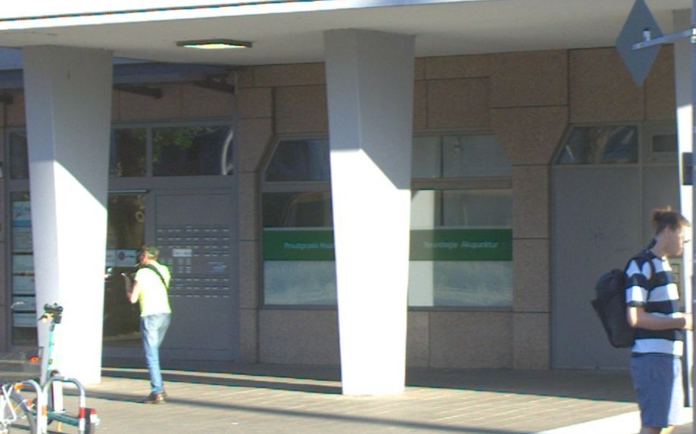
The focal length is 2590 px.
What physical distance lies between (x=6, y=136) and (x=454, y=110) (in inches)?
286

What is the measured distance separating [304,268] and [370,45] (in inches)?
258

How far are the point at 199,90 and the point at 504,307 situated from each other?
217 inches

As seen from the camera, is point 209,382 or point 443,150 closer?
point 209,382

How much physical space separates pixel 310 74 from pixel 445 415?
30.0 feet

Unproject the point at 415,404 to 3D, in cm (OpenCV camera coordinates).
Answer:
(71, 195, 2718)

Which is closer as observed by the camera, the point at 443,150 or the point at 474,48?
the point at 474,48

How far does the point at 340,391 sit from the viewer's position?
28.7m

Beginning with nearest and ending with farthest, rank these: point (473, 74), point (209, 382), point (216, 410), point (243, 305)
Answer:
1. point (216, 410)
2. point (209, 382)
3. point (473, 74)
4. point (243, 305)

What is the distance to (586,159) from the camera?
3219 centimetres

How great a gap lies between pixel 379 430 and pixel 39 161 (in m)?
13.6

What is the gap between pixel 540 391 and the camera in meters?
28.3

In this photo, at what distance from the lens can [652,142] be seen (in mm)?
34126

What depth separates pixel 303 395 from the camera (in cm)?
2850

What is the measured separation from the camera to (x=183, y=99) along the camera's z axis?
35.4m

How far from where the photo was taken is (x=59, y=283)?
30.6 metres

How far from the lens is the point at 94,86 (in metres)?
30.7

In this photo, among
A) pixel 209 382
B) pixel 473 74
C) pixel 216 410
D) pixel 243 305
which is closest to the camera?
pixel 216 410

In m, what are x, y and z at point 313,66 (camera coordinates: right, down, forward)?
(-0.45, -1.96, 34.03)

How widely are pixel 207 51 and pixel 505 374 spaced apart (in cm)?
546

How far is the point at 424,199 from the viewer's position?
94.9 ft

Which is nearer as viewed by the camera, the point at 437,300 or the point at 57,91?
the point at 57,91

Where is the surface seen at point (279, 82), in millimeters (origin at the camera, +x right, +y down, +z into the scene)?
(-916, -1769, 34330)
